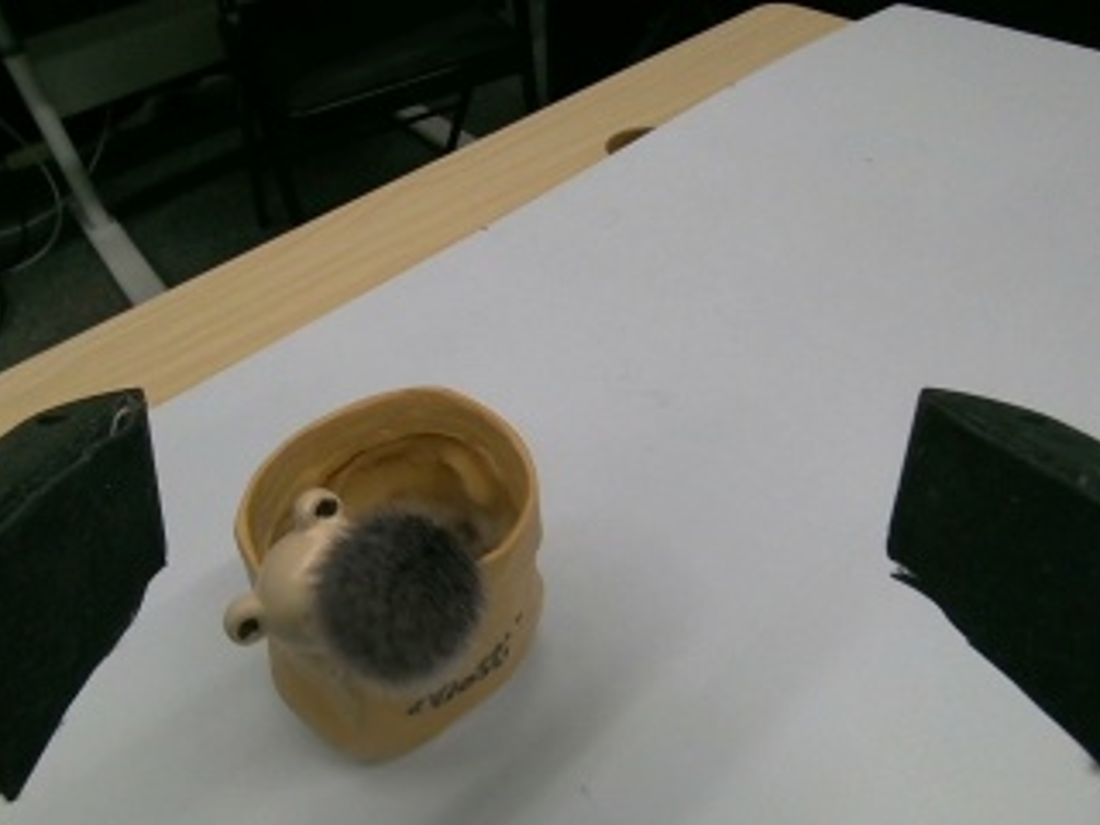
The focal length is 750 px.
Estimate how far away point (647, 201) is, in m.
0.39
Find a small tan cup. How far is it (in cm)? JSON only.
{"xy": [417, 448], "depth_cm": 22.5}
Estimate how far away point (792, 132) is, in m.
0.43
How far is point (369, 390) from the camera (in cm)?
31.6
